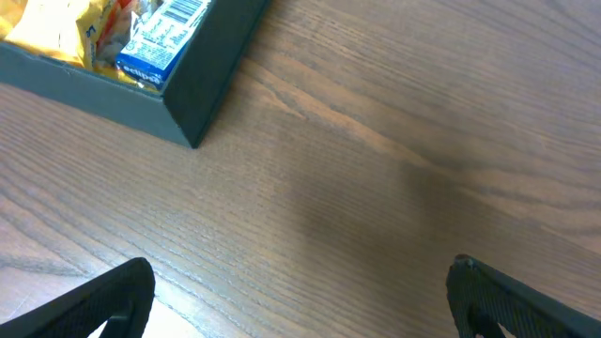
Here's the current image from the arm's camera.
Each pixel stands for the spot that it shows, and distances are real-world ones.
line length pixel x=251, y=75 to pixel x=585, y=62: 34.0 cm
line length pixel x=388, y=64 to pixel x=294, y=295: 22.1 cm
line length pixel x=27, y=270 to pixel x=190, y=14: 20.8 cm
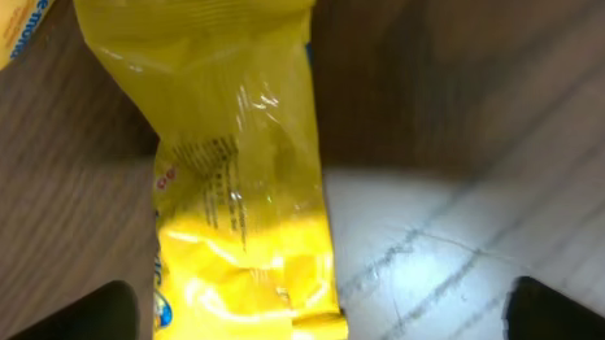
line length pixel x=560, y=116 to pixel x=120, y=261: 16.1 cm
line length pixel x=12, y=274 to pixel x=409, y=312: 15.3 cm
line length pixel x=545, y=68 to pixel x=525, y=9: 1.9 cm
